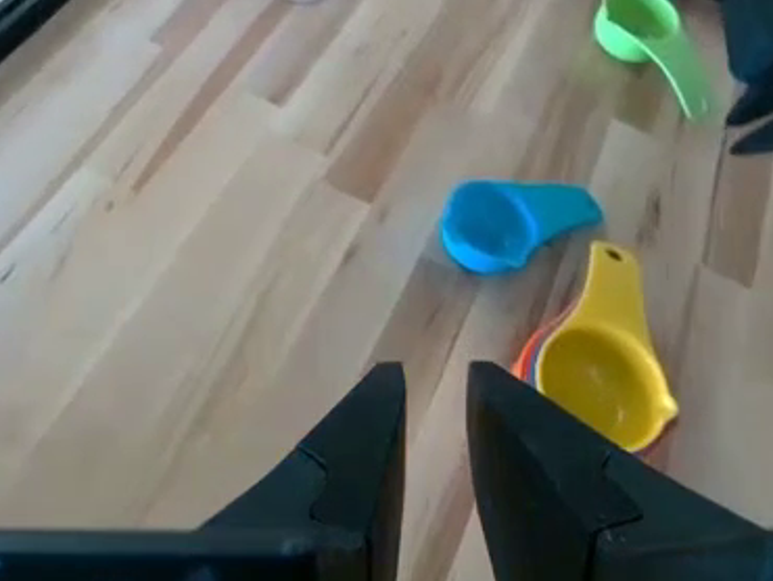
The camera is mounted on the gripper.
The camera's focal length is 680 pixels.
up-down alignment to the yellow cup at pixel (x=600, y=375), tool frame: down 4.9 inches
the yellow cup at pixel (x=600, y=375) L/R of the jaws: right
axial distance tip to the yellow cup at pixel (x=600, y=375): 9.5 inches
